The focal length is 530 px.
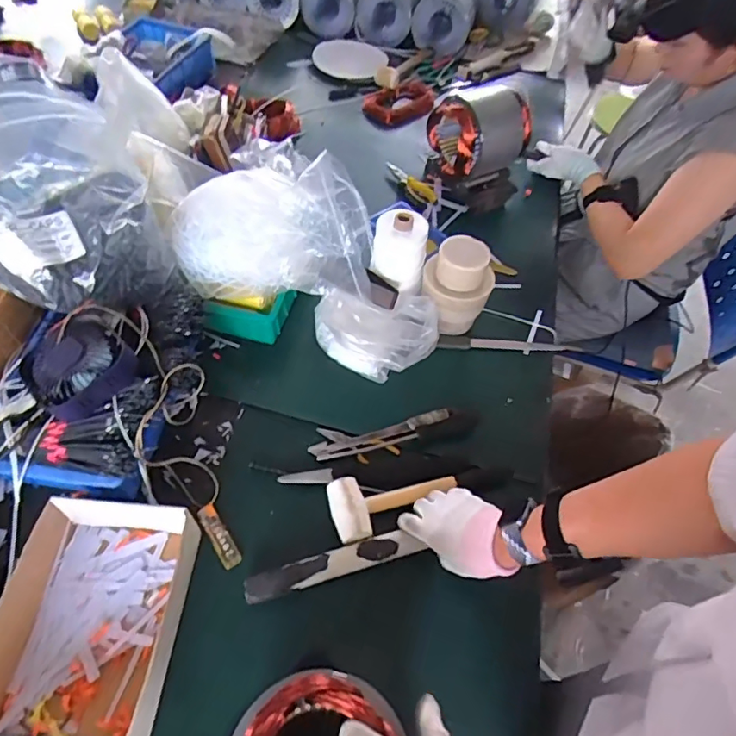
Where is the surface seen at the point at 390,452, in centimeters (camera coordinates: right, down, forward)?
(3.3, 12.3, 77.1)

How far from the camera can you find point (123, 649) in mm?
599

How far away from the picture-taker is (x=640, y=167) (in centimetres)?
108.4

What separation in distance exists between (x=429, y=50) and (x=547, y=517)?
1.50 m

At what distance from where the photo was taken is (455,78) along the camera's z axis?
145.5 centimetres

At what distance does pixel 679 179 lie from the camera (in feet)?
3.15

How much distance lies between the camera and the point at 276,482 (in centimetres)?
72.3

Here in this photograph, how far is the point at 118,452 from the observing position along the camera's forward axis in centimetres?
64.1

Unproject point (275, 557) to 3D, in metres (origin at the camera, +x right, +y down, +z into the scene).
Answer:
(-0.118, 0.241, 0.675)

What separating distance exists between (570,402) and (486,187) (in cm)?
52.8

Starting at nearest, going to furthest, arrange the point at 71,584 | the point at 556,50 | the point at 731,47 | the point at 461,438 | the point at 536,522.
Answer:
the point at 536,522
the point at 71,584
the point at 461,438
the point at 731,47
the point at 556,50

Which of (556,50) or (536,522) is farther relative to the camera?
(556,50)

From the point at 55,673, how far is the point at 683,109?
52.45 inches

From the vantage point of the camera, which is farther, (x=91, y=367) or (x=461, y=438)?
(x=461, y=438)

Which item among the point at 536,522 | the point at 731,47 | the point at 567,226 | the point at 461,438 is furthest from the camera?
the point at 567,226

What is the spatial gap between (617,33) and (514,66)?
69.6 centimetres

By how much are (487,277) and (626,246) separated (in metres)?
0.37

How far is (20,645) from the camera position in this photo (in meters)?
0.59

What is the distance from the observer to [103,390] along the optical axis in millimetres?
645

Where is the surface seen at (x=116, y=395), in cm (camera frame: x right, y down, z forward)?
(-31.0, 3.3, 65.2)

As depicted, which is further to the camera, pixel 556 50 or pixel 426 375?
pixel 556 50

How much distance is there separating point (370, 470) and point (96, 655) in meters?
0.39

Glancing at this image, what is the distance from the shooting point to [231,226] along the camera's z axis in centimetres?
76.9
